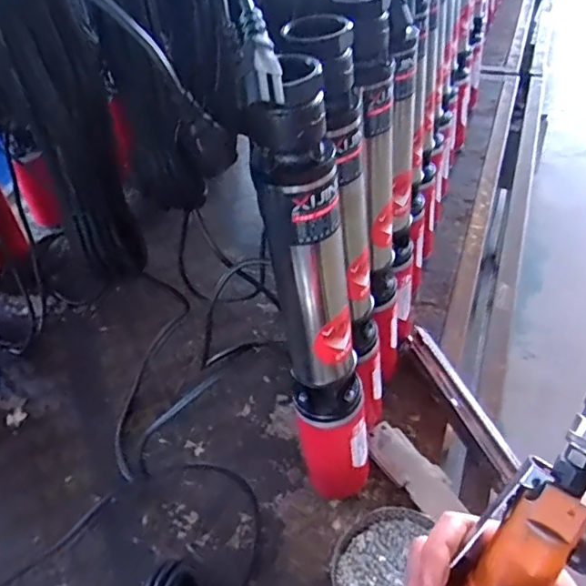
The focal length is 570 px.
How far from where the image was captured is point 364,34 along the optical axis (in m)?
0.488

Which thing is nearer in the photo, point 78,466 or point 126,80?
point 126,80

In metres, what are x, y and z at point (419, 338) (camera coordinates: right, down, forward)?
(0.192, 0.067, 0.863)

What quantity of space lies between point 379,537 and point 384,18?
547 mm

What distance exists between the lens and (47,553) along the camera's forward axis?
28.29 inches

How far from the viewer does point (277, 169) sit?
1.343 ft

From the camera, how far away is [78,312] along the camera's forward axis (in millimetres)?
1016

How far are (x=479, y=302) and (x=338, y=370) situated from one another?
4.474 ft

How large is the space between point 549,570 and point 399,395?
0.524 metres

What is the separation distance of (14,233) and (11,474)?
0.426 metres

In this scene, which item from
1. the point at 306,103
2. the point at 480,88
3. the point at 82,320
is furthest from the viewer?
the point at 480,88

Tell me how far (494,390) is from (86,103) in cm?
65.8

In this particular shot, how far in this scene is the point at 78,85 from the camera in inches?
16.56

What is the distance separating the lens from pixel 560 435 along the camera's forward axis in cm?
155.0

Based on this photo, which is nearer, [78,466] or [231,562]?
[231,562]

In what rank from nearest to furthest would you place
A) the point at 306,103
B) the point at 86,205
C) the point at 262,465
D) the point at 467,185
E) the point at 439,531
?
the point at 439,531 → the point at 306,103 → the point at 86,205 → the point at 262,465 → the point at 467,185

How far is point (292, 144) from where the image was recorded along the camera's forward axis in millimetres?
392

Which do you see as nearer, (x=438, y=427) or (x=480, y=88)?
(x=438, y=427)

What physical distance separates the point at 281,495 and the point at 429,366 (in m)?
0.280

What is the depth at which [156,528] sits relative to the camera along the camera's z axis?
0.721 metres

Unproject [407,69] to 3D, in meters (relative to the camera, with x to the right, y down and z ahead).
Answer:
(0.118, -0.231, 0.581)

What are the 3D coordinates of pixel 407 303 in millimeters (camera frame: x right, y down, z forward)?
(167, 15, 831)

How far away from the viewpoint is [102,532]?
2.386 feet
